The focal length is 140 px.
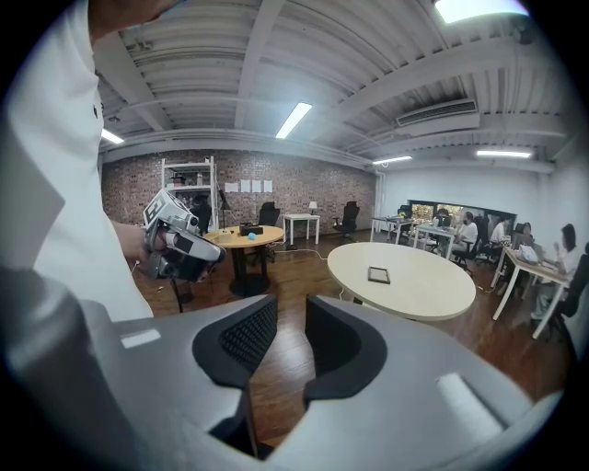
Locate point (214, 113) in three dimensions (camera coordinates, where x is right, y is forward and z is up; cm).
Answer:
(-130.7, 167.6, 194.6)

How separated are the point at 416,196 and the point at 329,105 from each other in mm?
3338

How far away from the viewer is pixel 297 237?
3.447 metres

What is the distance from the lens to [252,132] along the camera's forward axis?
2.069 m

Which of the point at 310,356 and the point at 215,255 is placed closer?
the point at 215,255

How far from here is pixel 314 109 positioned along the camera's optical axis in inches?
67.07

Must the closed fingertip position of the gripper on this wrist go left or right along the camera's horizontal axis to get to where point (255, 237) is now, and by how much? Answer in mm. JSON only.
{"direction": "left", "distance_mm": 335}

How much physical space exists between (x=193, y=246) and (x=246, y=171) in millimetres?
2809

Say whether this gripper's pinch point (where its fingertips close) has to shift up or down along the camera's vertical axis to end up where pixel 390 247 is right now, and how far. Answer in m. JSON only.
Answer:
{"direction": "down", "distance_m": 0.065}

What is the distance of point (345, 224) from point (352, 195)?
47.94 inches

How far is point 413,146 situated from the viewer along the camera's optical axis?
2.440 meters

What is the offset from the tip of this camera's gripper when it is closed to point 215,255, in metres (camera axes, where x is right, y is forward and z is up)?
(-0.106, 0.075, 0.021)

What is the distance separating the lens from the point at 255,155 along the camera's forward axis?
2.576 meters

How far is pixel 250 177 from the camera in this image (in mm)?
2627

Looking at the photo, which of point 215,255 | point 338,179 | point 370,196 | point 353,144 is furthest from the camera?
point 370,196

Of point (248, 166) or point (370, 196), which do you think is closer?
point (248, 166)

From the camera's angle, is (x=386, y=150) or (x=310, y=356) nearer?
(x=310, y=356)

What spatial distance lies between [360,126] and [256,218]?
111.74 inches

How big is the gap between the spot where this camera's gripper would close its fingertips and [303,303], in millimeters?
1347

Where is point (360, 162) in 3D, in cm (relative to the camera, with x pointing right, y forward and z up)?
(184.3, 350.3, 199.7)

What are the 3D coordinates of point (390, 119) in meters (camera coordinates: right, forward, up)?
(1.660, 1.740, 1.979)

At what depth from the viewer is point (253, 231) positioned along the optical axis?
1283 millimetres

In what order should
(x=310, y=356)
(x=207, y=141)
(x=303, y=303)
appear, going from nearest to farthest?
(x=310, y=356), (x=303, y=303), (x=207, y=141)

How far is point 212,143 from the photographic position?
83.48 inches

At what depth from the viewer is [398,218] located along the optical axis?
2.512m

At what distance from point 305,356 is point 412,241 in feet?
12.720

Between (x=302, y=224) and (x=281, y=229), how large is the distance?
1916 millimetres
